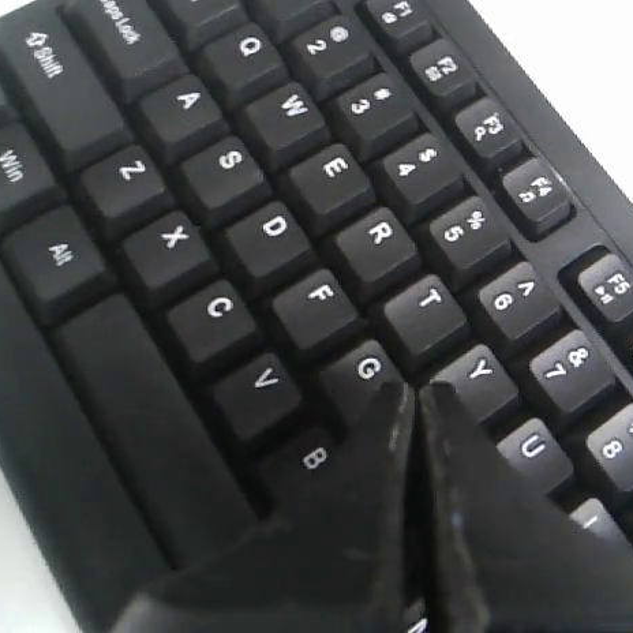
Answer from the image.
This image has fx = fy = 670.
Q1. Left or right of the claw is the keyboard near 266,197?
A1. left

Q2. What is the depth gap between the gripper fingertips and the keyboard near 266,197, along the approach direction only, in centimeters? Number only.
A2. 5.0

